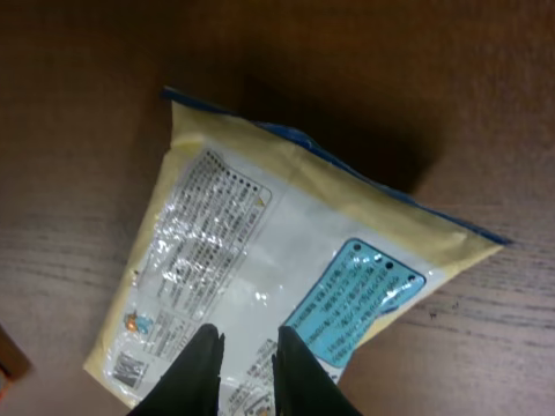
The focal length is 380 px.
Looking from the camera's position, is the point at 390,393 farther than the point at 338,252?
Yes

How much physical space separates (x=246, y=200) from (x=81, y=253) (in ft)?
0.446

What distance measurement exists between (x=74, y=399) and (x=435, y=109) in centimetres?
30.5

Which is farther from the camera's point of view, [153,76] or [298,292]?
[153,76]

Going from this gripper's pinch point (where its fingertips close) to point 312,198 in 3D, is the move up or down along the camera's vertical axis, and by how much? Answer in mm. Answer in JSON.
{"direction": "up", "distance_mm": 38}

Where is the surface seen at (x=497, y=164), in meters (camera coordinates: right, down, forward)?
(0.092, -0.018, 0.165)

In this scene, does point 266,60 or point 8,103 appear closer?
point 266,60

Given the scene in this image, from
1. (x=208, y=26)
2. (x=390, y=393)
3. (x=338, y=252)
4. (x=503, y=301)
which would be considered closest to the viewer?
(x=338, y=252)

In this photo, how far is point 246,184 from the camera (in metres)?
0.140

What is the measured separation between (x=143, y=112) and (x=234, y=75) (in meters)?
0.050

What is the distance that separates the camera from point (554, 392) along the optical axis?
0.198m

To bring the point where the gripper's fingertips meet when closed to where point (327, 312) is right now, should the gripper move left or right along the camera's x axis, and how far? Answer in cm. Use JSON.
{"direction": "right", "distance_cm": 2.8}

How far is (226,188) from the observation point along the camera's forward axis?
14.3cm

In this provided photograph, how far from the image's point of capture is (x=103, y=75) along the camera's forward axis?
17.8 cm

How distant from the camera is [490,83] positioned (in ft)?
0.508

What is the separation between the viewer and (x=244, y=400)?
6.96 inches

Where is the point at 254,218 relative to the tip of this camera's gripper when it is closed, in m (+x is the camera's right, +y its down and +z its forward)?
(0.000, -0.030, 0.049)

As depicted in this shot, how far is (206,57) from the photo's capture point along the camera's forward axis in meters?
0.168

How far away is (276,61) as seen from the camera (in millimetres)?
164

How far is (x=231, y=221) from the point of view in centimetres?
14.7

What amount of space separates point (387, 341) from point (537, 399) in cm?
7.8

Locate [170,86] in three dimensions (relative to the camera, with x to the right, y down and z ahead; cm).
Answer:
(-5.1, -5.8, 17.5)

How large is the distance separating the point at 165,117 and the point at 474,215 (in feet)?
0.492

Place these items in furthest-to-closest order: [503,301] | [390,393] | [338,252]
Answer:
1. [390,393]
2. [503,301]
3. [338,252]

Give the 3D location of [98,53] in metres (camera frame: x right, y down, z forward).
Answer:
(-0.087, -0.075, 0.175)

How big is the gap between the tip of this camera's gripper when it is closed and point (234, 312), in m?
0.068

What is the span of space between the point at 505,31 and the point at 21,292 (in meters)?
0.302
